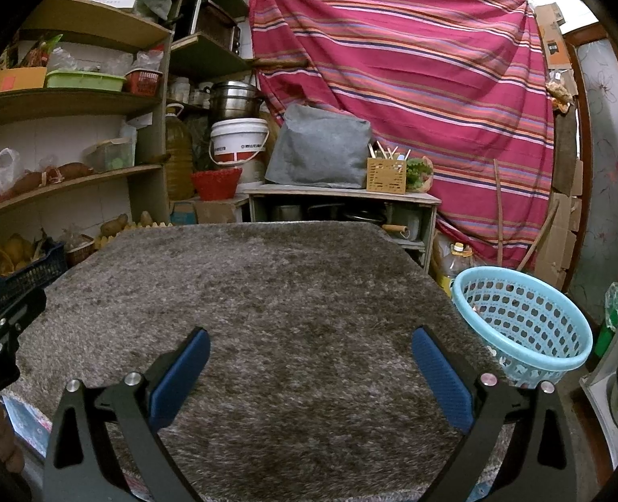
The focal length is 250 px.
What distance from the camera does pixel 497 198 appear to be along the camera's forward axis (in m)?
1.097

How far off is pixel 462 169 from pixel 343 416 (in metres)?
1.380

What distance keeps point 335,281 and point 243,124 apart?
3.326 ft

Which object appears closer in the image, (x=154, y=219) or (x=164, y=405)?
(x=164, y=405)

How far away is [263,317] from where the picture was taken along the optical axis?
0.266 meters

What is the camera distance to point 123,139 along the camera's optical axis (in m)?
0.652

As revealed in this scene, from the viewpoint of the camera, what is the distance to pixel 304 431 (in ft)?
0.436

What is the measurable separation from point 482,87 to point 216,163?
1525 mm

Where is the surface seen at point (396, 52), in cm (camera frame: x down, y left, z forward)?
(-103.6, -45.4, 91.2)

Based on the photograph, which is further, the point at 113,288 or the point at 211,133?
the point at 211,133

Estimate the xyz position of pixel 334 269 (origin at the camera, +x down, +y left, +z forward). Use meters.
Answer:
(0.028, -0.039, 0.382)

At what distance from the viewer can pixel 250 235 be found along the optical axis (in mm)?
544

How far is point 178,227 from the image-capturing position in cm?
58.3

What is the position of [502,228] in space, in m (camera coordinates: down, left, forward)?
(-0.142, -1.148, 1.130)

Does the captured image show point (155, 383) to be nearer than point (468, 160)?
Yes

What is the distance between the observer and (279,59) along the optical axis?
1.093 m

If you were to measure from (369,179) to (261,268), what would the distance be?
0.672m

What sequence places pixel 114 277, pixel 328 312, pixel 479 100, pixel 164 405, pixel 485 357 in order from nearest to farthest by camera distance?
pixel 164 405 → pixel 485 357 → pixel 328 312 → pixel 114 277 → pixel 479 100

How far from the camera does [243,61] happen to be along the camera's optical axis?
3.430 ft

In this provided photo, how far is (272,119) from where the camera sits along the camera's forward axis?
1239mm

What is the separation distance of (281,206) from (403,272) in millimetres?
790

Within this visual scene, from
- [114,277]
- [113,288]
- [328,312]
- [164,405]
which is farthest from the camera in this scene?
[114,277]

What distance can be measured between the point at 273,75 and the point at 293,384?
1.498m
